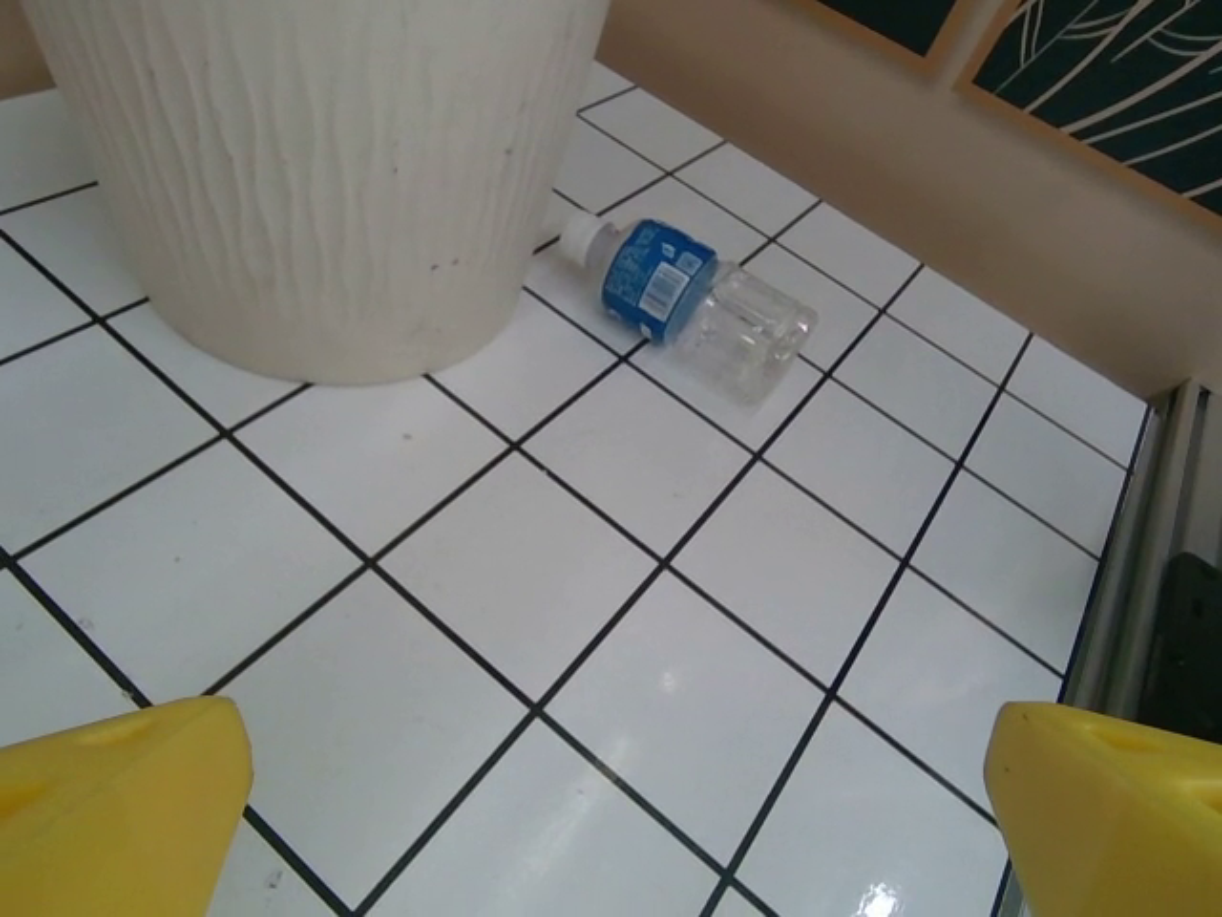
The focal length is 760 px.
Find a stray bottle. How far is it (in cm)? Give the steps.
Pixel: (736, 333)
Edges: (565, 229), (790, 365)
Size in pixels = sqrt((790 - 565)^2 + (365 - 229)^2) = 263 px
True size ≈ 16.1 cm
Distance = focal length * true size / size in pixels = 760 * 16.1 / 263 = 46.5 cm
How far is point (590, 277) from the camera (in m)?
0.499
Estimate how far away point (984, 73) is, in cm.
57.7
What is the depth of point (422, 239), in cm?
31.5
